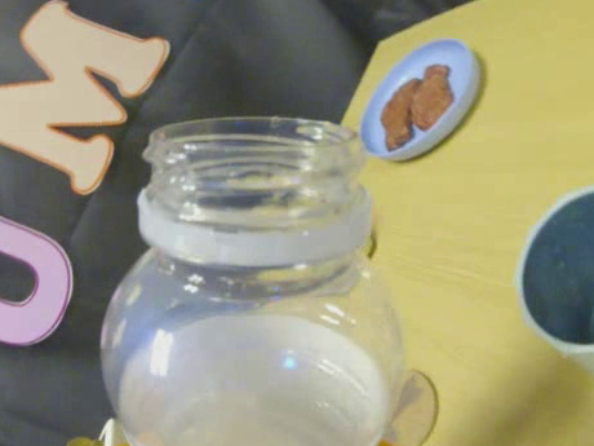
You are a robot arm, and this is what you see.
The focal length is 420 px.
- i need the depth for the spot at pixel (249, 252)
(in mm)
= 68
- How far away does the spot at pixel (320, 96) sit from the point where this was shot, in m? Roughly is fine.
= 0.78
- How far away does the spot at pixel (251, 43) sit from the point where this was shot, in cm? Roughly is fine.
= 74
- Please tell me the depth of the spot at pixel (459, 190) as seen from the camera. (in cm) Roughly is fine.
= 41
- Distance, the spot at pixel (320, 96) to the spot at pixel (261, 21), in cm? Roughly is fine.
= 21
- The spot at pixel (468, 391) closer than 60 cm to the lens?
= Yes
